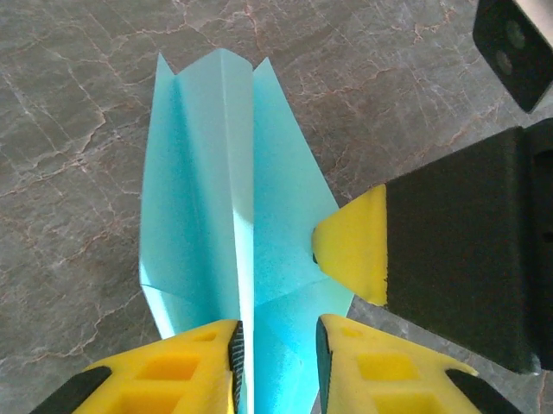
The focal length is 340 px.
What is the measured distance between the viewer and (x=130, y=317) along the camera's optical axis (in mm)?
130

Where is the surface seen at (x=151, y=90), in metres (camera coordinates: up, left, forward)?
(0.051, 0.052, 0.145)

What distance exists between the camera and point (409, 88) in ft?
0.652

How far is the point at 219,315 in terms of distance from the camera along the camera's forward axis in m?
0.109

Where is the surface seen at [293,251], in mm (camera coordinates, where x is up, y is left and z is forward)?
(-18, -9, 142)

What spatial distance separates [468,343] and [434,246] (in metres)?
0.025

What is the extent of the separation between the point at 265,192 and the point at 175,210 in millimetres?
39

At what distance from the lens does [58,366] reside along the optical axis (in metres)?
0.120

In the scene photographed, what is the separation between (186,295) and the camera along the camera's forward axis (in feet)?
0.377

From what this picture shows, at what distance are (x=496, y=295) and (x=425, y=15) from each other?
19.9 cm

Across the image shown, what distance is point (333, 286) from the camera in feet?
0.486

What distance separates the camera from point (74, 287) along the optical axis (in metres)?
0.125

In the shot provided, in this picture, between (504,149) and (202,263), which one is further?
(202,263)

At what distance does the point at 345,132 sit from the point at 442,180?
0.313 ft

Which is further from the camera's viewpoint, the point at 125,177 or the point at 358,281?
the point at 125,177

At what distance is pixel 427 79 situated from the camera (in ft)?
0.673

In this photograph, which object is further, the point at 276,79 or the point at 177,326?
the point at 276,79
